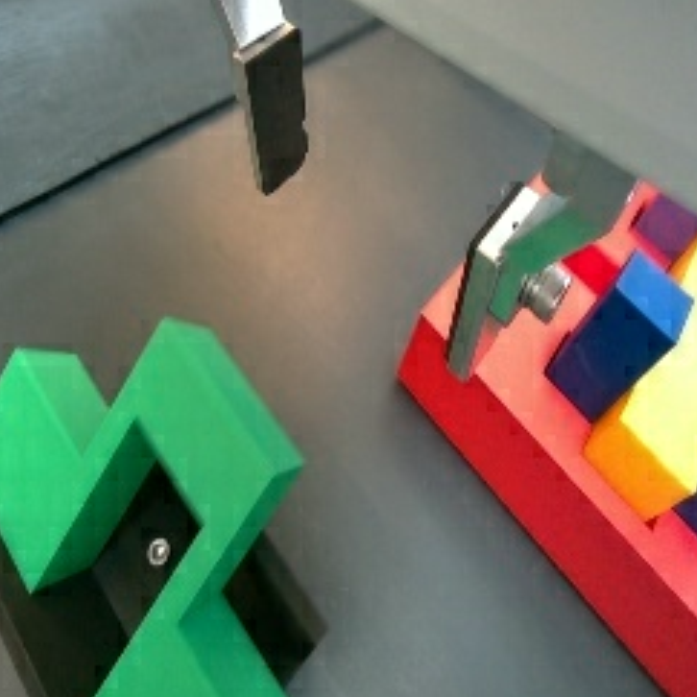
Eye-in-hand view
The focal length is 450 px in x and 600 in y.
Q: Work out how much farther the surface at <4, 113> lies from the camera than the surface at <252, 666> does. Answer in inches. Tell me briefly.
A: The surface at <4, 113> is 3.8 inches farther back.
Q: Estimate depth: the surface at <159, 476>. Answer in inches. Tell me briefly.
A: The depth is 8.7 inches.
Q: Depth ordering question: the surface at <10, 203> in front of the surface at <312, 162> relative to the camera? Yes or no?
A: yes
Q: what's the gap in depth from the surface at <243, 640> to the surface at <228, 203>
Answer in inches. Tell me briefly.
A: Around 5.7 inches, I think.
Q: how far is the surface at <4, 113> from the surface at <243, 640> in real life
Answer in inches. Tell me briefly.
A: It's about 10.7 inches.
